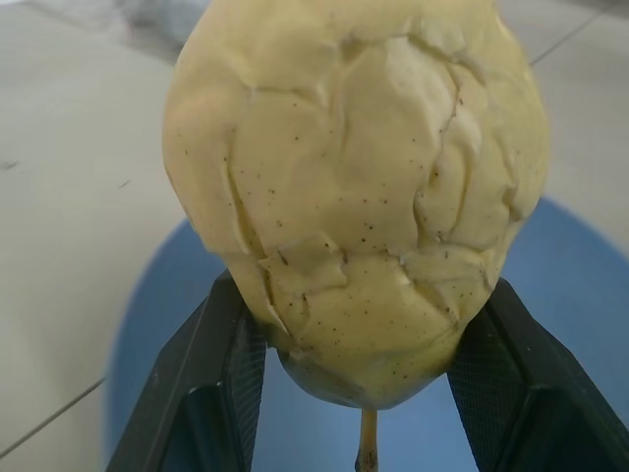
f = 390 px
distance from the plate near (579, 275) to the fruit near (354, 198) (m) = 0.15
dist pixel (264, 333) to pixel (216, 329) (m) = 0.01
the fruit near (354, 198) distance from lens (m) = 0.06
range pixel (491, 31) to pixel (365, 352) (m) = 0.05
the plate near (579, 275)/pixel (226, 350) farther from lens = plate near (579, 275)
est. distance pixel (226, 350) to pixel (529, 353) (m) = 0.05
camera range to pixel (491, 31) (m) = 0.06
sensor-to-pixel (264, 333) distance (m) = 0.07
